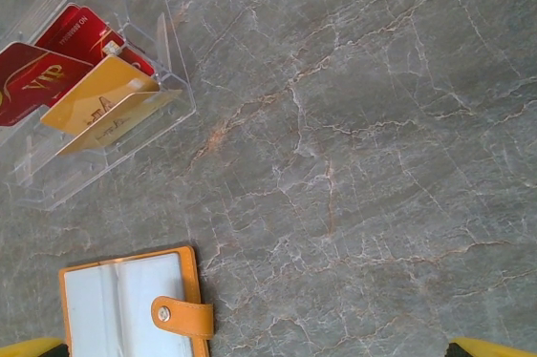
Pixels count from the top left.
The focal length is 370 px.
> Is the right half of the image free of the credit card at pixel (113, 79)?
yes
> Suppose the picture is mirrored left-to-right. Is the credit card at pixel (113, 79) then to the right or left of the red card at pixel (28, 73)?
left
